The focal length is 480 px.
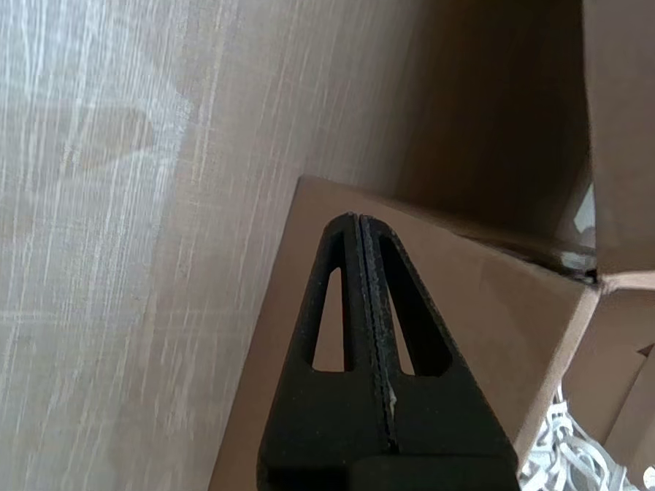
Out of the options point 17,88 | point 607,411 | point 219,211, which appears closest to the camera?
point 17,88

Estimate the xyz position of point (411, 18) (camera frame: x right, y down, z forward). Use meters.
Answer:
(0.042, -0.115, 0.241)

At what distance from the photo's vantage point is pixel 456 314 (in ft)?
0.537

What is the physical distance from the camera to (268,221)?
226 mm

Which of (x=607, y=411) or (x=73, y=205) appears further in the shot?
(x=607, y=411)

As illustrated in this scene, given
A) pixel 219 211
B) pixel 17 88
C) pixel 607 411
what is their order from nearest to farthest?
pixel 17 88, pixel 219 211, pixel 607 411

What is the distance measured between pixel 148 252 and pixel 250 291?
0.059m

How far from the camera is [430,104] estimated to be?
272mm

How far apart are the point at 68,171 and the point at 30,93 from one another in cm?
2.7

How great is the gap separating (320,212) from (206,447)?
140 millimetres

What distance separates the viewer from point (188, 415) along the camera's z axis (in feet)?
0.764

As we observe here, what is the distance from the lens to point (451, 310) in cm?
16.5

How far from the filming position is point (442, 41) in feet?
0.858

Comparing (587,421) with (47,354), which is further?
(587,421)

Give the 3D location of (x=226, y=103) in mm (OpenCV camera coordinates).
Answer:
(-41, -58, 192)

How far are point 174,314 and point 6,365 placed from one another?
0.065 meters

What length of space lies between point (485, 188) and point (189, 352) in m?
0.231

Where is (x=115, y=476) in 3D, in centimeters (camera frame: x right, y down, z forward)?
(-9.9, 10.7, 21.5)

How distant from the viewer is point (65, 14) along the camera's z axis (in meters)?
0.146

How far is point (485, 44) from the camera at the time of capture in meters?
0.286

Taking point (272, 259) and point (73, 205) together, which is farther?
point (272, 259)

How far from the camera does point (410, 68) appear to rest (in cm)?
25.2

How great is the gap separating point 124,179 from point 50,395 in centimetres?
9.1
